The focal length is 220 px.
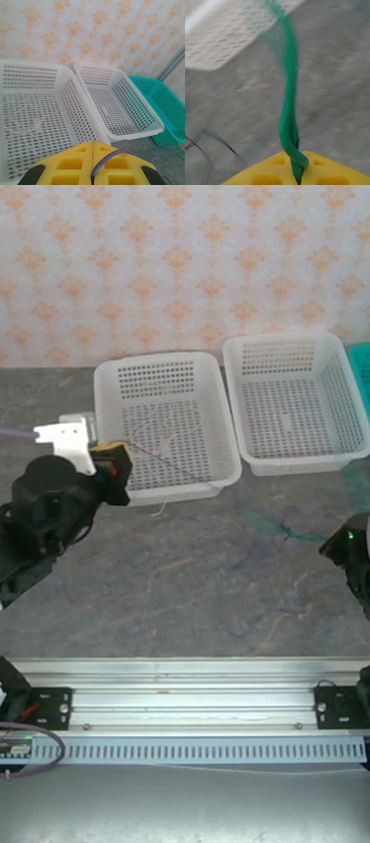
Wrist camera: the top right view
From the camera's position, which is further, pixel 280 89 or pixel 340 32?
pixel 280 89

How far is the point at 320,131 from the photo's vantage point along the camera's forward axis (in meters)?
0.218

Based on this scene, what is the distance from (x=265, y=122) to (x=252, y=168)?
7.04 inches

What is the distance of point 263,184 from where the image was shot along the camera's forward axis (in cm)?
7.4

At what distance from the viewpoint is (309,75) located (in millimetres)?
244

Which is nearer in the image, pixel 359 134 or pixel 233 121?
pixel 359 134

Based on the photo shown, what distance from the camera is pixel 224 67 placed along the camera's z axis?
12.70 inches

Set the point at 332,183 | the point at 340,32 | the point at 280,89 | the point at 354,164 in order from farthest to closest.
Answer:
the point at 280,89
the point at 340,32
the point at 354,164
the point at 332,183

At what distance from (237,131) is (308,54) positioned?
12.6 centimetres

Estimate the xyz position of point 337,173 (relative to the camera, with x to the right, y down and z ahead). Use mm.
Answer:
(20, 27, 72)

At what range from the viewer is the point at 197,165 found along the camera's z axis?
0.963 feet

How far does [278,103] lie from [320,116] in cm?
5.4

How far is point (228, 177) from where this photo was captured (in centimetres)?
26.2

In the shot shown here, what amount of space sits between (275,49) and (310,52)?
5.1 cm

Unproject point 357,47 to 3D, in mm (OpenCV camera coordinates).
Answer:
(85, -47, 222)

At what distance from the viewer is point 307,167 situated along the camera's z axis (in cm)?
7.6

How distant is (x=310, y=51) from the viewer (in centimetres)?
25.2

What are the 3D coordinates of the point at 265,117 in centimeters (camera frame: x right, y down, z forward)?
(-1.3, 2.9, 25.8)

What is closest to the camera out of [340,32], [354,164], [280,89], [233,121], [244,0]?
[354,164]

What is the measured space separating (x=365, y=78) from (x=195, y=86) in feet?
0.817

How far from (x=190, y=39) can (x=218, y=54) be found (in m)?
0.054

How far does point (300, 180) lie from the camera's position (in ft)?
0.226

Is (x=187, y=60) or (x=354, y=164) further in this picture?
(x=187, y=60)
